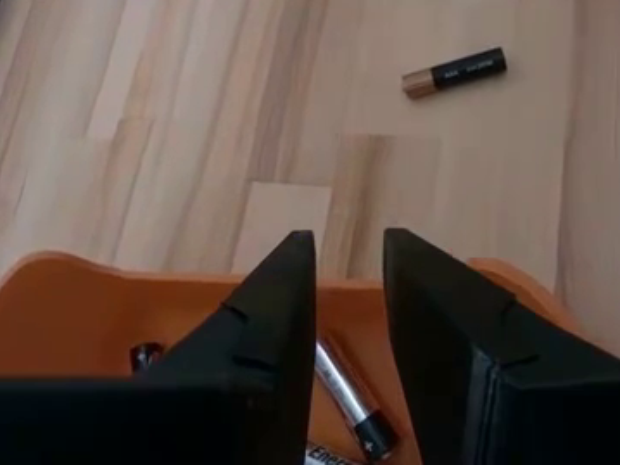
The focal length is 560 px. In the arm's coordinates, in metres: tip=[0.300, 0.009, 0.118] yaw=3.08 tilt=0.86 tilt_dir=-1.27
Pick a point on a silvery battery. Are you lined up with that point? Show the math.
Silvery battery: at (349, 401)
Going straight down, the gripper lands at: (440, 334)
Gap right in the picture ≈ -0.033 m
Gap up in the picture ≈ -0.023 m
Picture right, in the arm's axes = (cos(yaw), sin(yaw)) = (cos(3.08), sin(3.08)) = (-0.998, 0.062)
Picture up, in the arm's axes = (-sin(yaw), cos(yaw)) = (-0.062, -0.998)
Move = gap right × picture right + gap up × picture up = -0.033 × (-0.998, 0.062) + (-0.023) × (-0.062, -0.998) = (0.034, 0.021) m
Goal = tip + move = (0.300, 0.009) + (0.034, 0.021) = (0.334, 0.030) m
Distance to move = √(0.034² + 0.021²) = 0.040 m
Lined up (within 0.02 m)? 0.040 ≥ 0.02, so no
